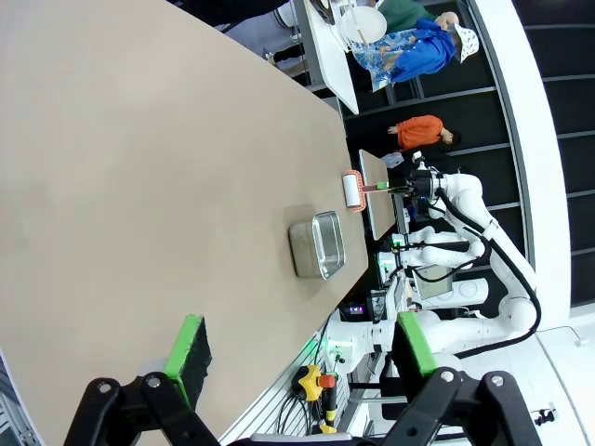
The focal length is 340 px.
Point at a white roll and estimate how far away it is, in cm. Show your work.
Pixel: (350, 180)
Edges: (349, 174), (353, 206)
Apparent size = sqrt((353 - 349)**2 + (206 - 174)**2) = 32 px
Real size ~ 10.6 cm
Depth = focal length * real size / apparent size = 340 * 10.6 / 32 = 112.6 cm
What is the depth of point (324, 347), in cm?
107.4
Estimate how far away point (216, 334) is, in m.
0.40
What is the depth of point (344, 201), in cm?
106.1
